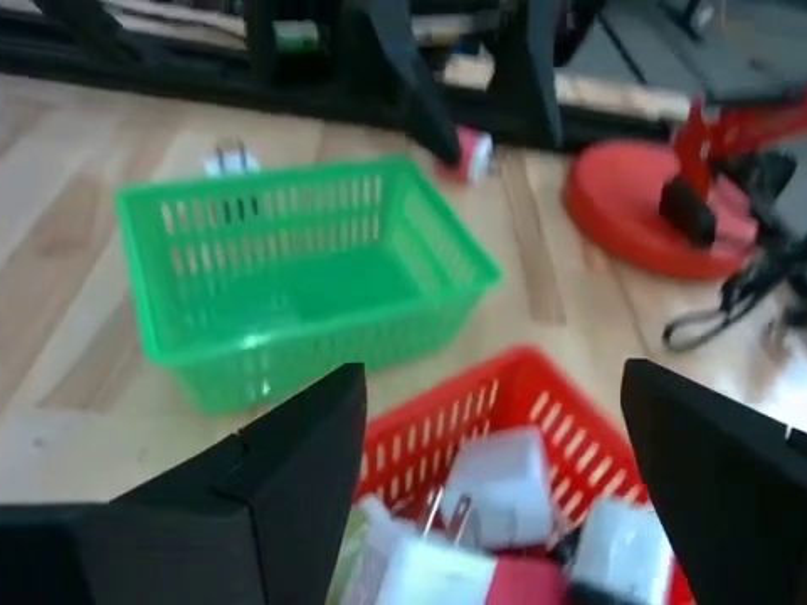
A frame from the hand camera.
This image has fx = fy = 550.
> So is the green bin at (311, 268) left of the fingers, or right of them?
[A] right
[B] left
[B] left
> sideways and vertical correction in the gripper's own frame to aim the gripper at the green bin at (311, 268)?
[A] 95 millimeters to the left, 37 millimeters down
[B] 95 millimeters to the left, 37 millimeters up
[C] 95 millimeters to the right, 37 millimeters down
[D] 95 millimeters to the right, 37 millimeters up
[A] 95 millimeters to the left, 37 millimeters down
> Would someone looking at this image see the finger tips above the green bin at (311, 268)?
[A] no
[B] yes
[A] no
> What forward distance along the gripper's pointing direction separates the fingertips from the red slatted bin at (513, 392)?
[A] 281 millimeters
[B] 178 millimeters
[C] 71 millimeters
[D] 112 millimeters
[D] 112 millimeters
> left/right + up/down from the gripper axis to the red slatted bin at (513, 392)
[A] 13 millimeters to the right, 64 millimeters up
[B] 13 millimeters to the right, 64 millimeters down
[B] 13 millimeters to the right, 64 millimeters down
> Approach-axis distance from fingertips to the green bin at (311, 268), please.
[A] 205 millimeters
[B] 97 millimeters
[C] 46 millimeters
[A] 205 millimeters
